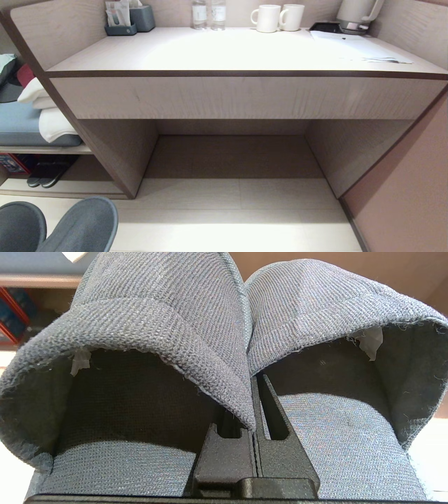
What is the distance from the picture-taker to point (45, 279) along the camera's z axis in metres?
0.56

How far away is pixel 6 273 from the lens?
0.56 m
